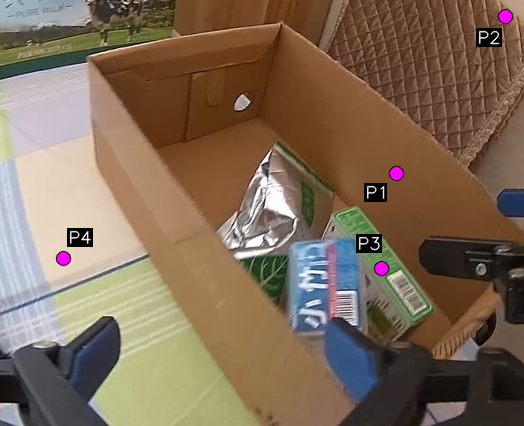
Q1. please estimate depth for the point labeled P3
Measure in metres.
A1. 0.328

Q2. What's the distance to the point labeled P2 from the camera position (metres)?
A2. 0.584

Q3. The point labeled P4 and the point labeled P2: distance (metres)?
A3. 0.743

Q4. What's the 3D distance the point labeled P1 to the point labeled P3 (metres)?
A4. 0.099

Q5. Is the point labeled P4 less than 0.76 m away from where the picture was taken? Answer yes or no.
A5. Yes.

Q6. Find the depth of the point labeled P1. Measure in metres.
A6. 0.379

